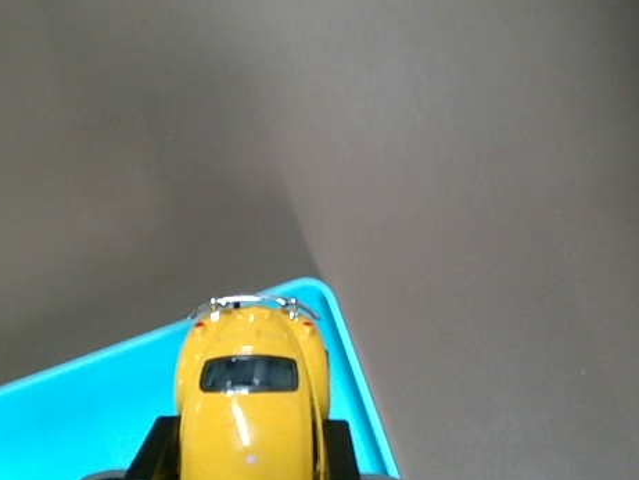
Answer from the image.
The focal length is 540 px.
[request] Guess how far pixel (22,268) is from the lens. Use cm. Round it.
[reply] 39
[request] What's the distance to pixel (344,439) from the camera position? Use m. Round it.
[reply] 0.14
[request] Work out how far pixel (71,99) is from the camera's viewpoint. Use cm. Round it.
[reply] 39
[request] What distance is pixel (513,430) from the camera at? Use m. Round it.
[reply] 0.35
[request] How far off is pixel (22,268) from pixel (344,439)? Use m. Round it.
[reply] 0.34
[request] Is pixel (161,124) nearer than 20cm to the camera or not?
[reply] no
